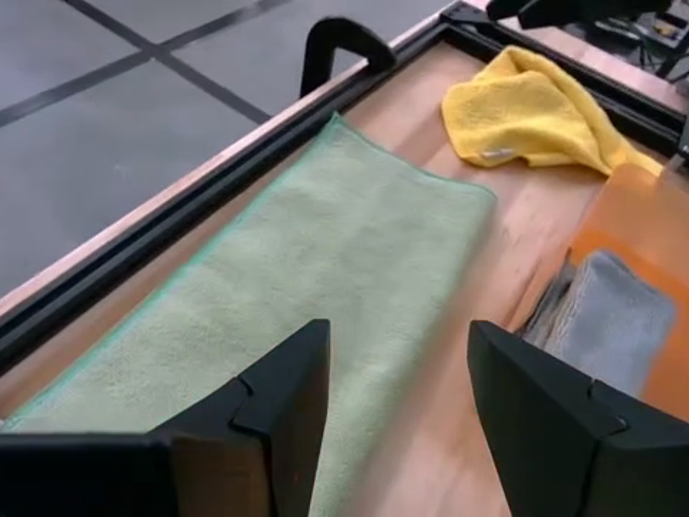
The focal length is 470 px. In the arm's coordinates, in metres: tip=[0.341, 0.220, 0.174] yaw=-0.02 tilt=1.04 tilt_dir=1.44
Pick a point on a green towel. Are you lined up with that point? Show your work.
Green towel: at (290, 287)
Where the gripper would land if lowered straight down: (325, 507)
Offset right in the picture: about -0.032 m
Offset up in the picture: about 0.136 m
Picture right, in the arm's axes = (cos(yaw), sin(yaw)) = (cos(-0.02), sin(-0.02)) = (1.000, -0.020)
Picture up, in the arm's axes = (-sin(yaw), cos(yaw)) = (0.020, 1.000)
Move = offset right * picture right + offset up * picture up = -0.032 * (1.000, -0.020) + 0.136 * (0.020, 1.000) = (-0.029, 0.137) m
Goal = tip + move = (0.341, 0.220) + (-0.029, 0.137) = (0.312, 0.357) m
Distance to move = sqrt((-0.029)^2 + 0.137^2) = 0.140 m
Lined up (within 0.02 m)? 0.140 >= 0.02, so no
